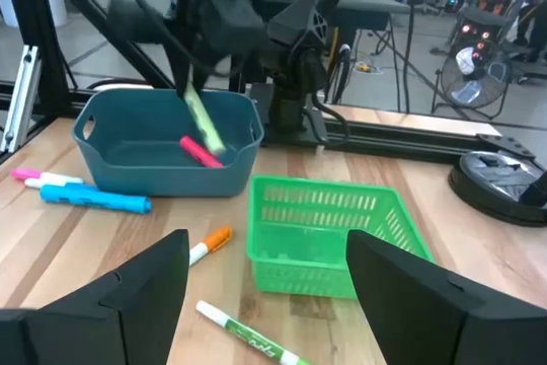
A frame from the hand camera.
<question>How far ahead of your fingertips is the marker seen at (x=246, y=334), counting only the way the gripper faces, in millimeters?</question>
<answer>101</answer>
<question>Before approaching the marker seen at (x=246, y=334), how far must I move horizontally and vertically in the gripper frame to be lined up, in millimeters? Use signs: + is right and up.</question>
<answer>-3, -142</answer>
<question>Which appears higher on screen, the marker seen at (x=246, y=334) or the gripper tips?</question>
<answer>the gripper tips</answer>
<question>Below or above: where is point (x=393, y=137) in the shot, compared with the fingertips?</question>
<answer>above</answer>
